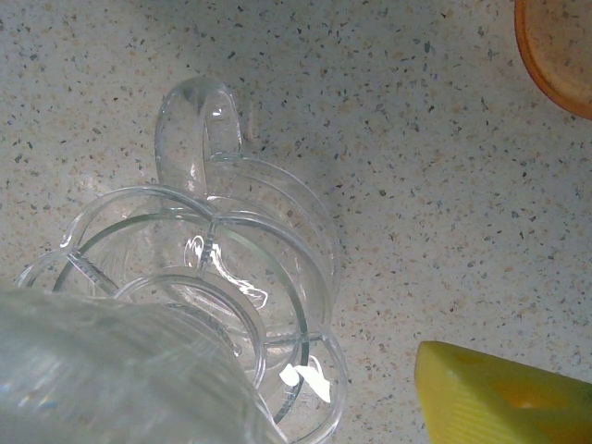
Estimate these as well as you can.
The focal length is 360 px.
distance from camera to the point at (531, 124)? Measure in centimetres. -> 18.1 centimetres
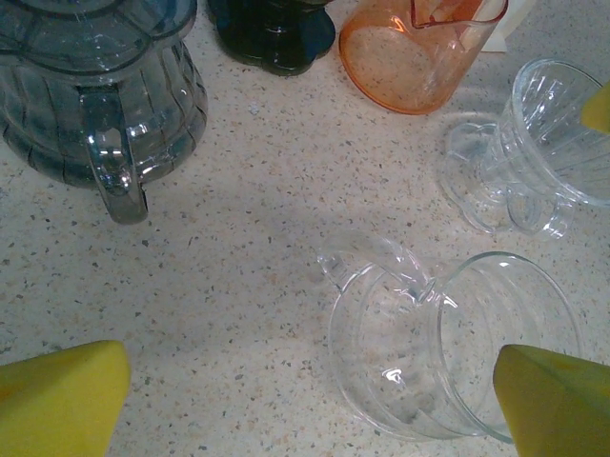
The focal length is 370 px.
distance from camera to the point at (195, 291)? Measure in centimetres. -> 21.3 centimetres
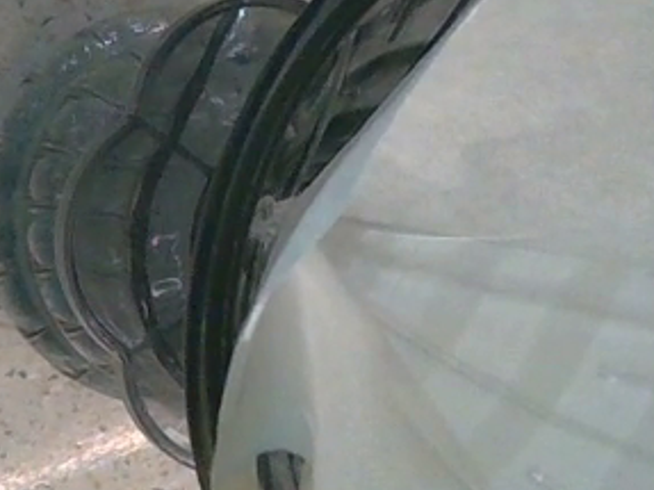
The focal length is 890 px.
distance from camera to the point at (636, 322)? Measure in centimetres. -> 14.4 centimetres
